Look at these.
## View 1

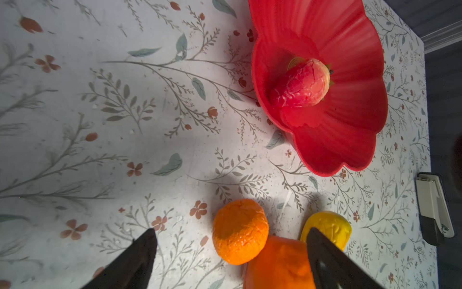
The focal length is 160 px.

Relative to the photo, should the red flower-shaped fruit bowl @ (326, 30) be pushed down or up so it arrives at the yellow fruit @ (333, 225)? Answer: down
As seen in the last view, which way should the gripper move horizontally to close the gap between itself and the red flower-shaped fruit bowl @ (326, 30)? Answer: right
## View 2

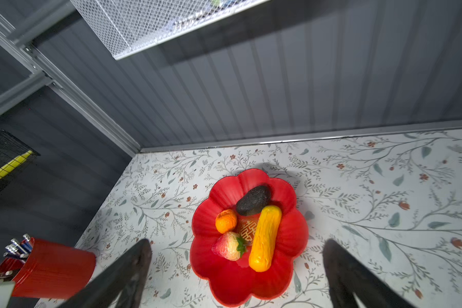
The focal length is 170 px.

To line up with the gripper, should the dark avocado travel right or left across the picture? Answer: left
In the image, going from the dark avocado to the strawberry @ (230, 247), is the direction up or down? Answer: down
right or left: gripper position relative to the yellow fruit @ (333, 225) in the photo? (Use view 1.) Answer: left
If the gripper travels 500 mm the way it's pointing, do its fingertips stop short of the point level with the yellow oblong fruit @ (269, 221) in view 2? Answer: no
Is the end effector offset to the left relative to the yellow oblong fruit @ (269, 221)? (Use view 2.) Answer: yes
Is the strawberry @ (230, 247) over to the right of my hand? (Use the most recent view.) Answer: no
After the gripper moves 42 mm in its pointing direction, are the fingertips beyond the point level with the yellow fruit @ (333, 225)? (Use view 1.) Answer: no
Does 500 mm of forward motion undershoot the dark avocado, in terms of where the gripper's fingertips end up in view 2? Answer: no
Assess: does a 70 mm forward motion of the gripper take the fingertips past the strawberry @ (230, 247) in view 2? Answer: no
